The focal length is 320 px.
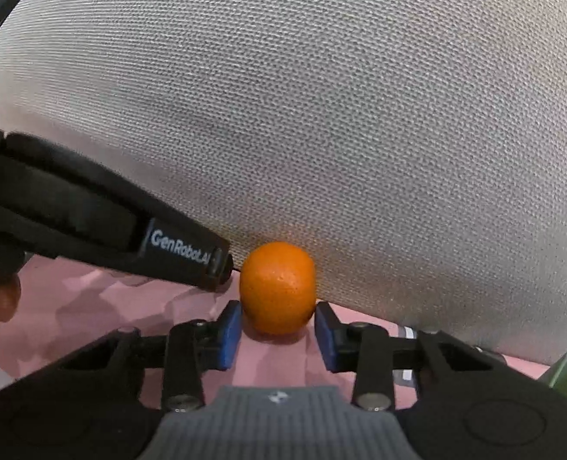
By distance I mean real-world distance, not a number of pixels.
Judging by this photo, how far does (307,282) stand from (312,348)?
37mm

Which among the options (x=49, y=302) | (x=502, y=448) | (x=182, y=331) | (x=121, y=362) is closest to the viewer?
(x=502, y=448)

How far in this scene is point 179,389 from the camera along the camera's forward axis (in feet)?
0.203

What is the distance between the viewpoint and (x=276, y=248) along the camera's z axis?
0.137 metres

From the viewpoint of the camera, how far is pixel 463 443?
1.50 inches

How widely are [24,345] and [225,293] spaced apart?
0.380 ft

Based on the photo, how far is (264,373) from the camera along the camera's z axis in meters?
0.133

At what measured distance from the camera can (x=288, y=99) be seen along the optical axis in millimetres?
118

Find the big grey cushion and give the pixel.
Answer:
(350, 114)

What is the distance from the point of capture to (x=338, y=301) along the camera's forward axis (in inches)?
6.59

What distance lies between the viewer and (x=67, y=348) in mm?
124

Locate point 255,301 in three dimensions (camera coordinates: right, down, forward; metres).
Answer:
(-0.012, 0.029, 0.128)

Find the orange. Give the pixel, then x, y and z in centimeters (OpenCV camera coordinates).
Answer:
[277, 287], at (-0.3, 2.3, 12.6)

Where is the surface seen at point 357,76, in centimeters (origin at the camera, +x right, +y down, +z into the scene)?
(2.8, -5.7, 10.9)

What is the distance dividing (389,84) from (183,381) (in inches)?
4.56

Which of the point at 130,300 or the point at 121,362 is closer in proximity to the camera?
the point at 121,362

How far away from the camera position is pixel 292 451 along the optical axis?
0.041 m

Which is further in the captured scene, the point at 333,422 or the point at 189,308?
the point at 189,308

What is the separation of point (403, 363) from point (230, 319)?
62 mm
